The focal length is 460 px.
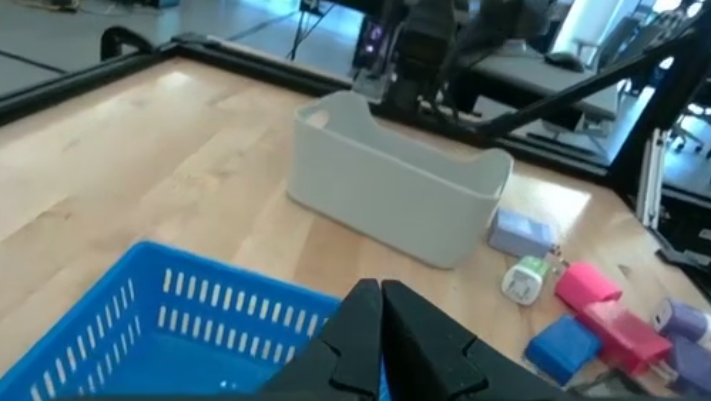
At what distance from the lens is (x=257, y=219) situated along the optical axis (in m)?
0.41

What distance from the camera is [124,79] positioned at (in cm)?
60.2

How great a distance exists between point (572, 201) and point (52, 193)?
2.058ft

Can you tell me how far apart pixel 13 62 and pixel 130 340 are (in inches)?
111.80

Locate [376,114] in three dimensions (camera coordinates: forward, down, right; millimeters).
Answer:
(752, -137, 33)

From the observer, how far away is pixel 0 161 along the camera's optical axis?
0.38 metres

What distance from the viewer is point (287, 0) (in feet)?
14.80

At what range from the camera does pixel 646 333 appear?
36.9 cm

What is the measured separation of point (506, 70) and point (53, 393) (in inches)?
41.10

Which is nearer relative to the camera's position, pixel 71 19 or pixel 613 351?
pixel 613 351

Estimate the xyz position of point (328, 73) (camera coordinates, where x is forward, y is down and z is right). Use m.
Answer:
(0.833, -0.227, -0.050)

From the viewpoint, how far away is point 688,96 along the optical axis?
686mm

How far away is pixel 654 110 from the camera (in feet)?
2.31

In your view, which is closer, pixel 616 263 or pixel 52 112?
pixel 52 112

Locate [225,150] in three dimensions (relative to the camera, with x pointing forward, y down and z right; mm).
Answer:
(508, -55, -144)

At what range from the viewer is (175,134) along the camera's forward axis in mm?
506

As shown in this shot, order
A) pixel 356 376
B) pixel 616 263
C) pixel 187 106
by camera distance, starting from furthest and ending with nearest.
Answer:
pixel 187 106 → pixel 616 263 → pixel 356 376

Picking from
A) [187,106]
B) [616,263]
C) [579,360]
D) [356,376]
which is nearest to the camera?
[356,376]

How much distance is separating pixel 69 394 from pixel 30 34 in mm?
3363

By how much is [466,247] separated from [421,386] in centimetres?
34.8

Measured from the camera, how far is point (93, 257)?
0.31 meters

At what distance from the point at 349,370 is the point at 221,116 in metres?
0.57
